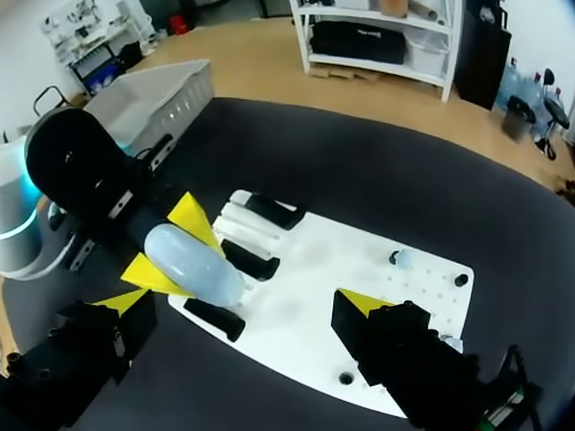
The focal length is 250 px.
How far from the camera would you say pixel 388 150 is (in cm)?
30.3

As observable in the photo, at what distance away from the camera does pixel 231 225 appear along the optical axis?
27.0 centimetres

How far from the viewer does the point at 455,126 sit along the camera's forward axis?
1.290 meters

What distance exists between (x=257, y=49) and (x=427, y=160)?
2.666 metres

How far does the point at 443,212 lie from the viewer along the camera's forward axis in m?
0.249

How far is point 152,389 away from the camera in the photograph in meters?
0.185

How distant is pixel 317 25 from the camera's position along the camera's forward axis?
153.1 cm

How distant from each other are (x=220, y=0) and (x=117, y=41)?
217.6cm

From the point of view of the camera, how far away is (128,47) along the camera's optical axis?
3.027m

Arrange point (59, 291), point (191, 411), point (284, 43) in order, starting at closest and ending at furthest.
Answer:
point (191, 411)
point (59, 291)
point (284, 43)

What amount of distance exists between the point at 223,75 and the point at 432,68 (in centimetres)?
183.3

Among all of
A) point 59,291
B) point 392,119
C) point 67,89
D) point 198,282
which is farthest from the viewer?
point 67,89

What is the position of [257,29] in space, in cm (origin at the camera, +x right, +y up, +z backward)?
(-32.0, 257.3, -265.7)

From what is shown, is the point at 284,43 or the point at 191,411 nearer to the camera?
the point at 191,411

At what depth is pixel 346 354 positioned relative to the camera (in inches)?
7.47

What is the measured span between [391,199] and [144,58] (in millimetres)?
4794

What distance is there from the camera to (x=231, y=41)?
100.32 inches

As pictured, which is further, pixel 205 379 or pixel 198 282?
pixel 205 379

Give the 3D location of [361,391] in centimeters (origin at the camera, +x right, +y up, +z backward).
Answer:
(7.2, -15.5, -17.0)

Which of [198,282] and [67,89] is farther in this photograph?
[67,89]

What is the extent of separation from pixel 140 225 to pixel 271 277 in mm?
124

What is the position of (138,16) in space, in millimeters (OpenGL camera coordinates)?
(-2899, 4158, -3067)

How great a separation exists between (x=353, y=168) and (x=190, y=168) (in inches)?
9.00
